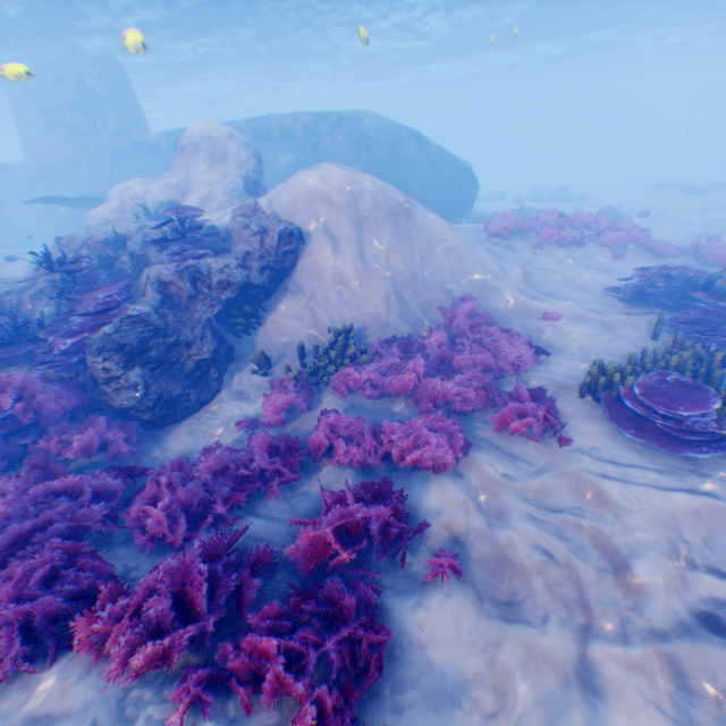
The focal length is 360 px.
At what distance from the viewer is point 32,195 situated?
22656 mm

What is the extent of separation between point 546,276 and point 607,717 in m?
10.9

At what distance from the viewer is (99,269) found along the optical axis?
798 centimetres

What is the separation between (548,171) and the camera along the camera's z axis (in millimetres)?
69000

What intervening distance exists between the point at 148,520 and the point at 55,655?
1344 mm

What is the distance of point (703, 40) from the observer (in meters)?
38.6

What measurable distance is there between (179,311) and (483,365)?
6.28 metres

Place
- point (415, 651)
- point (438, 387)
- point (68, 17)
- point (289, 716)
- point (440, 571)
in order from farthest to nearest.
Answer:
point (68, 17) → point (438, 387) → point (440, 571) → point (415, 651) → point (289, 716)

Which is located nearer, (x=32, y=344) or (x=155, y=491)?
(x=155, y=491)

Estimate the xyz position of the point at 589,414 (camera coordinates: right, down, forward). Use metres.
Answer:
(3.95, 0.90, 6.34)

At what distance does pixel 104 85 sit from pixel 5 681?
2981 cm

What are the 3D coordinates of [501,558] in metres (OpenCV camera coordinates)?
(1.61, 2.27, 4.21)

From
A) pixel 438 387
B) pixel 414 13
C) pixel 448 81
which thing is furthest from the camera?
pixel 448 81

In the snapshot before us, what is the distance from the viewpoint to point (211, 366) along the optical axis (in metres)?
7.50

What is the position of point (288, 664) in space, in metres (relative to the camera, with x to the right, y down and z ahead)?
(-0.67, 2.72, 3.28)

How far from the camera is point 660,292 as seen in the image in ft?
30.8

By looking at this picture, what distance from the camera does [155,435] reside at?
265 inches

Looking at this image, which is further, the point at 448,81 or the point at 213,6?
the point at 448,81

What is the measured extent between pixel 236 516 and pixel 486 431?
13.5 feet

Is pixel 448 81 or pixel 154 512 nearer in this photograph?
pixel 154 512

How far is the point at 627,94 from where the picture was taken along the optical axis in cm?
7881

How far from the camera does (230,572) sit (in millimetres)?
3490

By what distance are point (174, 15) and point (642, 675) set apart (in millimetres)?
32913
